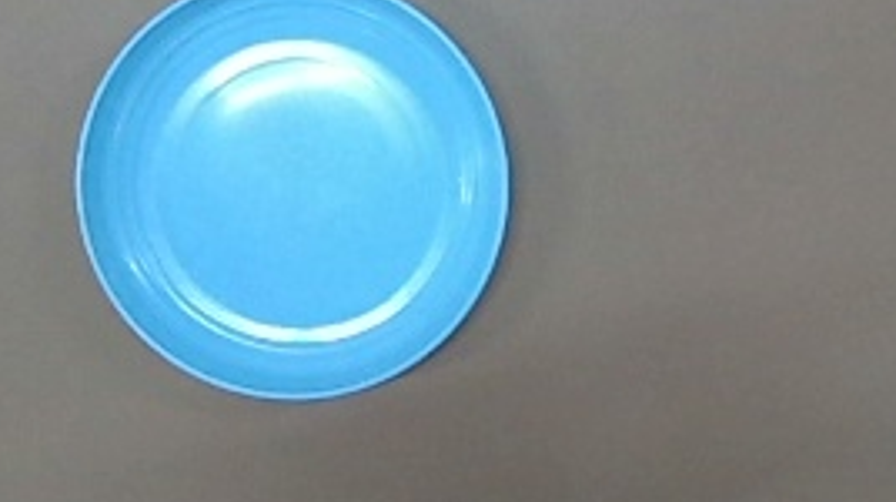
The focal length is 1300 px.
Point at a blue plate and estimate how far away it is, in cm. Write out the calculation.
Position in the image: (292, 185)
Edge pixels: (78, 185), (506, 185)
Size in pixels = 506 − 78 = 428 px
True size ≈ 19.6 cm
Distance from the camera = focal length × true size / size in pixels = 1300 × 19.6 / 428 = 59.5 cm
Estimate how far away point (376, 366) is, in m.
0.61
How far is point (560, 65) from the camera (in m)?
0.61
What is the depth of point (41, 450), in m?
0.63
